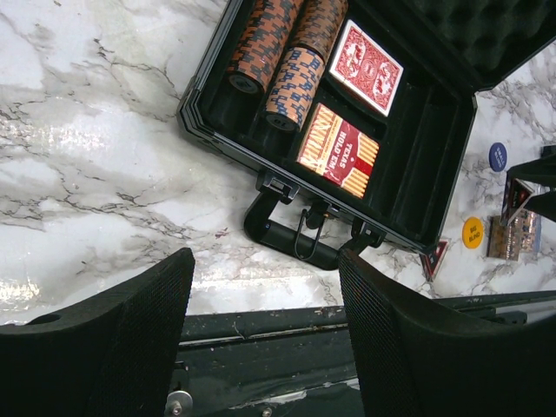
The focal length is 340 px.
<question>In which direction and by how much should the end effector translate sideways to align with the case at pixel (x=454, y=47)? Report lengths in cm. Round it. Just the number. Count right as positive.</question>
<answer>+21</answer>
